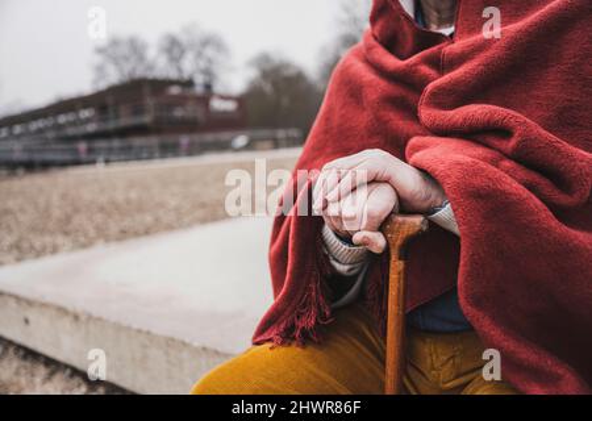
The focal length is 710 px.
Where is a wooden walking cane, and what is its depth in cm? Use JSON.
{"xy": [397, 295], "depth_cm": 98.8}
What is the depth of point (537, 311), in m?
0.934
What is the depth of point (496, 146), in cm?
97.1
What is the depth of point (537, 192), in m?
0.939
